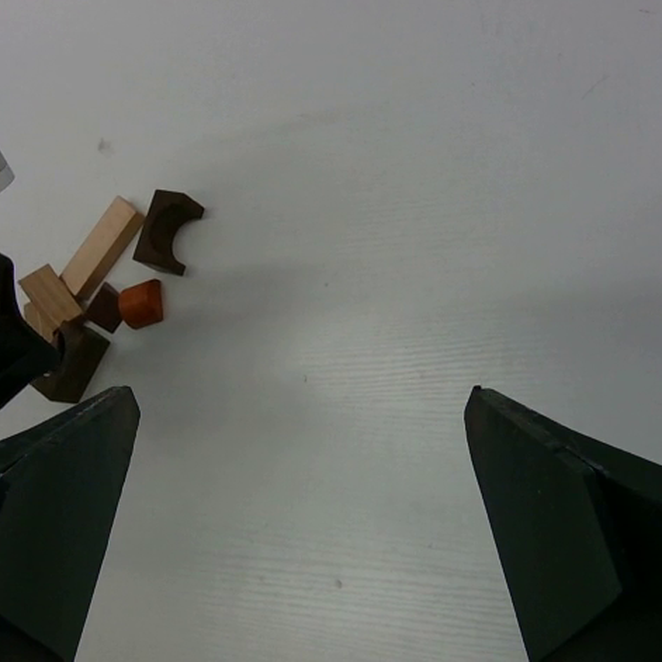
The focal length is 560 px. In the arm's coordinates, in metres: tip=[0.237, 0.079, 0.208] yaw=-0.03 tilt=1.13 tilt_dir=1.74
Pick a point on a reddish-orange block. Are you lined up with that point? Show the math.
Reddish-orange block: pixel (141, 309)
Where the gripper would land, going straight down: (436, 431)
Offset right in the image ≈ -0.220 m
Offset up in the image ≈ 0.096 m
Image right, in the arm's axes = (cos(yaw), sin(yaw)) = (cos(-0.03), sin(-0.03)) = (1.000, -0.030)
Image up, in the arm's axes = (-sin(yaw), cos(yaw)) = (0.030, 1.000)
Move = offset right × image right + offset up × image up = -0.220 × (1.000, -0.030) + 0.096 × (0.030, 1.000) = (-0.217, 0.103) m
New position = tip + move = (0.237, 0.079) + (-0.217, 0.103) = (0.020, 0.182) m
Length of the move = √((-0.217)² + 0.103²) = 0.240 m
Lined up (within 0.02 m)? 0.240 ≥ 0.02, so no
